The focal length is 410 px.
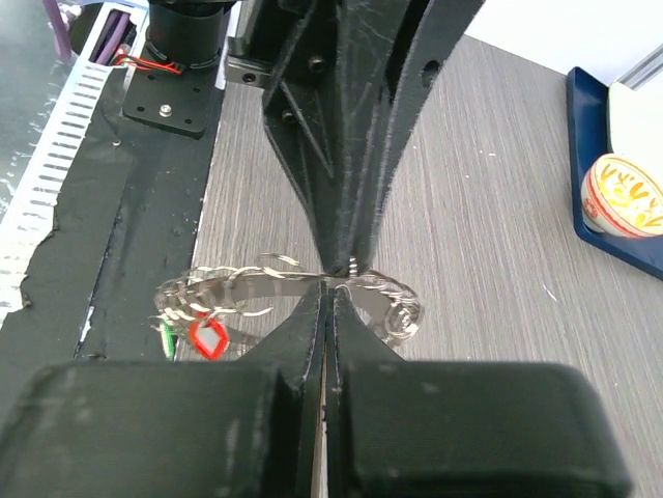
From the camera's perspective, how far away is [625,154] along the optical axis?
59.3 cm

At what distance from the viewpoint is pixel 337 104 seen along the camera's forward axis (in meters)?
0.138

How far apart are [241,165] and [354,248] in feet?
0.797

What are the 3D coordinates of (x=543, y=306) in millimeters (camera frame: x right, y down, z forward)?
(224, 62, 429)

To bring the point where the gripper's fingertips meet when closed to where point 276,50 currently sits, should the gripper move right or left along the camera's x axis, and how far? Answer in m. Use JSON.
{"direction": "left", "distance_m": 0.021}

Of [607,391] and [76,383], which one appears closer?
[76,383]

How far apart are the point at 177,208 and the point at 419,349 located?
0.772 feet

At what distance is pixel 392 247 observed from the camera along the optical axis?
39.1 cm

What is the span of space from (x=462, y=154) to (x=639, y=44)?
493 millimetres

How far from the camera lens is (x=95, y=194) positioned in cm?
30.8

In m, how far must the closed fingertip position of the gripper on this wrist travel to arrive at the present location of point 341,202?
0.035

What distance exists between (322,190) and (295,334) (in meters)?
0.079

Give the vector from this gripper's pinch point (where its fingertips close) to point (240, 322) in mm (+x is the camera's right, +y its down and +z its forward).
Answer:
(-67, 38, 158)

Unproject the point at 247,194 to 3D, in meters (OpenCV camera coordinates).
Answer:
(-0.076, -0.048, 0.358)

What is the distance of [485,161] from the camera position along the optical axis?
1.647 feet

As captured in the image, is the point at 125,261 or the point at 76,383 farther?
the point at 125,261

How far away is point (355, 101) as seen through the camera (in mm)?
137

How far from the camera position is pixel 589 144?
601 millimetres

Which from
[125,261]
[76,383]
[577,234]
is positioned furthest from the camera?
[577,234]

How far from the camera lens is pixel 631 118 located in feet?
2.122

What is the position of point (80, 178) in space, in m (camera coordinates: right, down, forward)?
(-0.195, -0.054, 0.309)

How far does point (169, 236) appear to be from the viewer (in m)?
0.316

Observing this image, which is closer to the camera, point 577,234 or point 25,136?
point 25,136

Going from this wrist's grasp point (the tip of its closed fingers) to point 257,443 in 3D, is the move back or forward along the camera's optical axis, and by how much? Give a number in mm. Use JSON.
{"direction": "back", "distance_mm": 115}

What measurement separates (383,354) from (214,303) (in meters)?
0.108

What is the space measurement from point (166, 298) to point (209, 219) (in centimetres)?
16.9

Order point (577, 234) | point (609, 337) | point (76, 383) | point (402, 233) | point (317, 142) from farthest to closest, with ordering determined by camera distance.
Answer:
point (577, 234) > point (609, 337) > point (402, 233) > point (317, 142) > point (76, 383)
